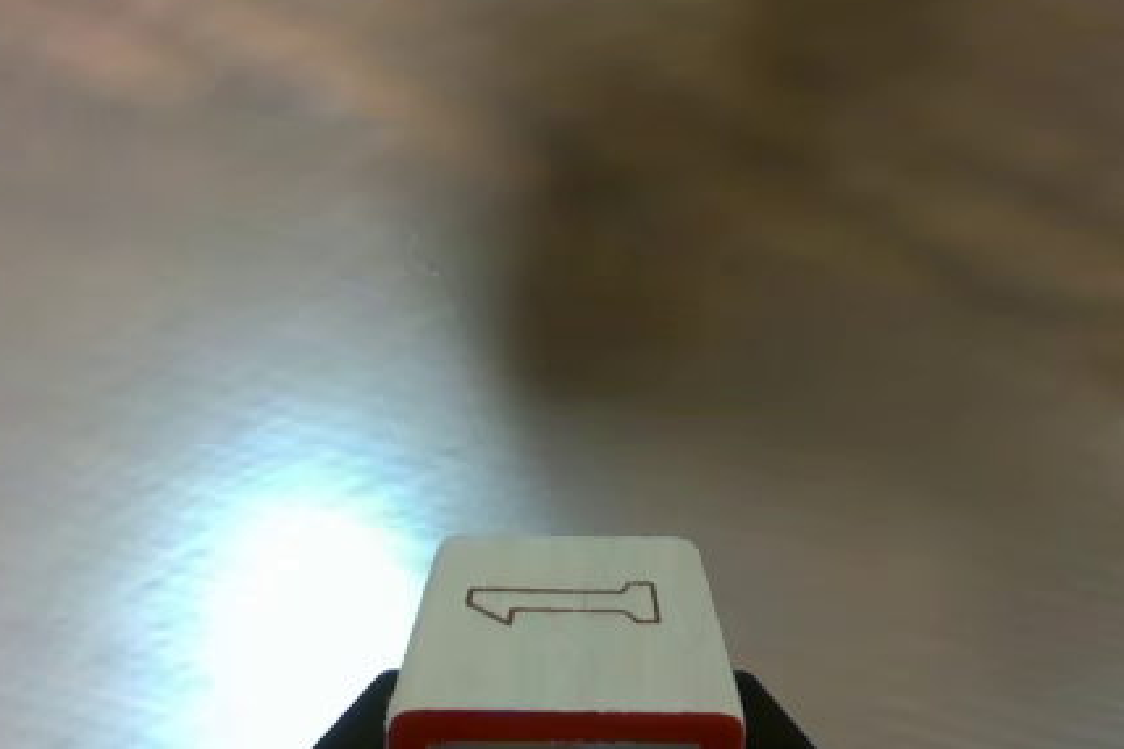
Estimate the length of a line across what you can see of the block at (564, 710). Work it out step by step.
True size ≈ 3.0 cm
Endpoints: (389, 710), (741, 710)
Size in the image = 741 − 389 = 352 px
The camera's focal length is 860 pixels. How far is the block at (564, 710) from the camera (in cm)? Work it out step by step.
Depth = focal length × true size / size in the image = 860 × 3.0 / 352 = 7.3 cm
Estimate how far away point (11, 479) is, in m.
0.15
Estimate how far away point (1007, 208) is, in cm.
15.4
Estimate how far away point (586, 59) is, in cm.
14.5
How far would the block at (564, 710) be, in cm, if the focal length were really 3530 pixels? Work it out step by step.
Depth = focal length × true size / size in the image = 3530 × 3.0 / 352 = 30.1 cm
